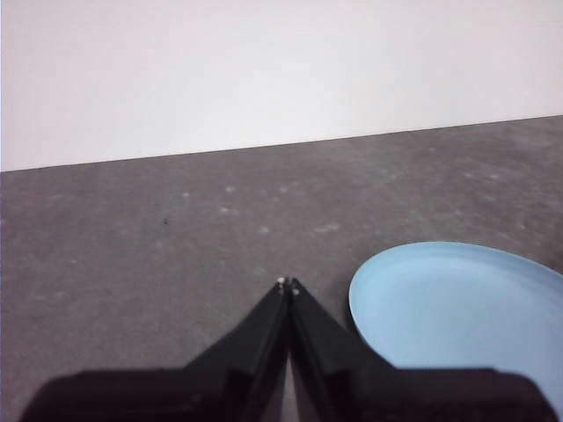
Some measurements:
Along the optical axis, what's the offset from the point at (x=405, y=279) to the point at (x=216, y=202)? Round it. Use a full sentence.
=> In this image, the point at (x=216, y=202) is behind the point at (x=405, y=279) by roughly 17 centimeters.
Compute the depth of the point at (x=174, y=140) in camera coordinates. Round it. Use a full sentence.
=> From the viewpoint of this photo, the point at (x=174, y=140) is 73 centimeters away.
Which is closer to the camera if you compare the point at (x=276, y=345) and the point at (x=7, y=152)? Use a full sentence.
=> Between the point at (x=276, y=345) and the point at (x=7, y=152), the lens is nearest to the point at (x=276, y=345).
Find the distance between the point at (x=489, y=303) and the camera. Round it. Use a full sentence.
=> The point at (x=489, y=303) is at a depth of 35 centimeters.
